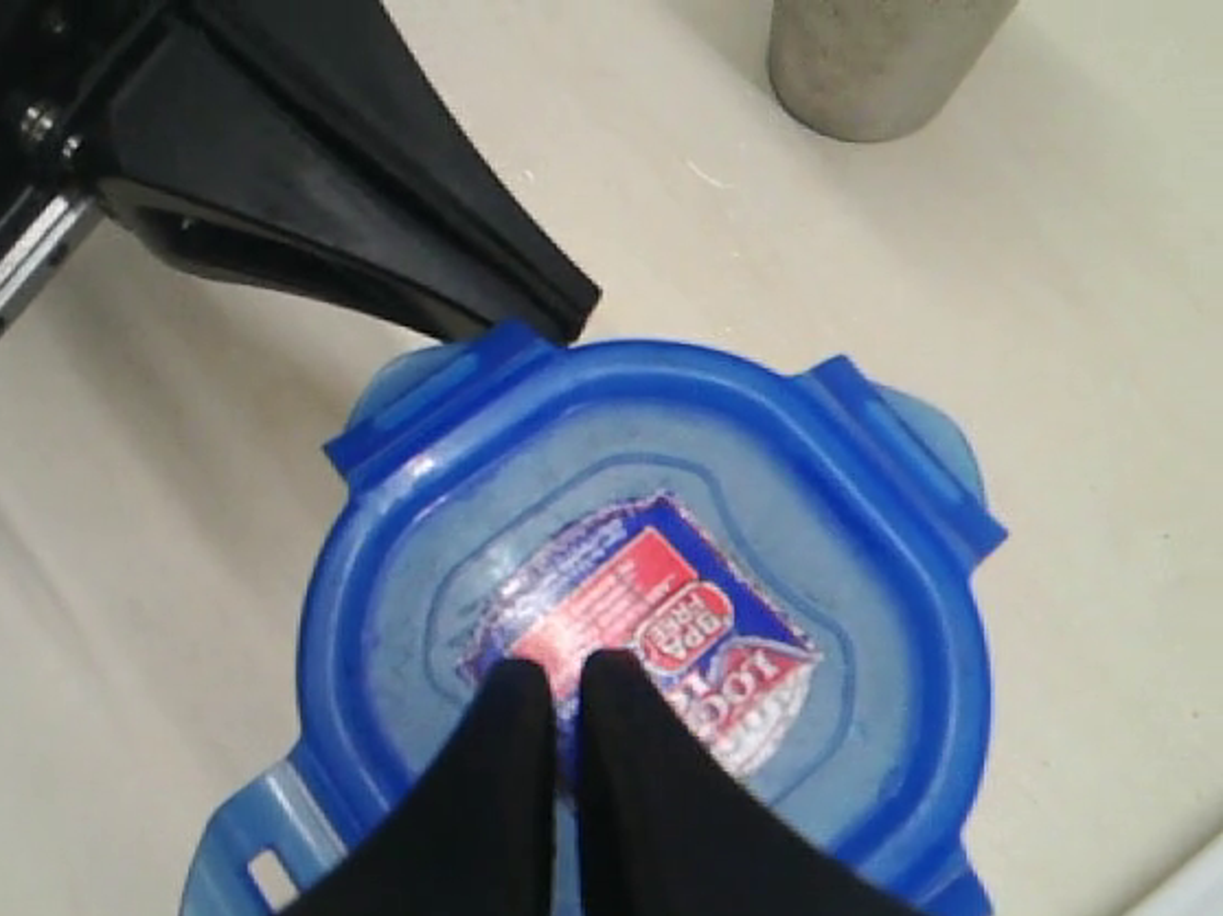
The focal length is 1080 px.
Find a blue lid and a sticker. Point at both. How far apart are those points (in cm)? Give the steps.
Blue lid: at (851, 636), depth ≈ 13.5 cm
Sticker: at (698, 636), depth ≈ 13.4 cm
Difference across the image ≈ 1.9 cm
Depth difference = 13.5 − 13.4 = 0.1 cm
Distance = √(difference across the image² + depth difference²) = √(1.9² + 0.1²) = 1.9 cm
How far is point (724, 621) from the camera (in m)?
0.14
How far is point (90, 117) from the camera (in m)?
0.15
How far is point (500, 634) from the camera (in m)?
0.14
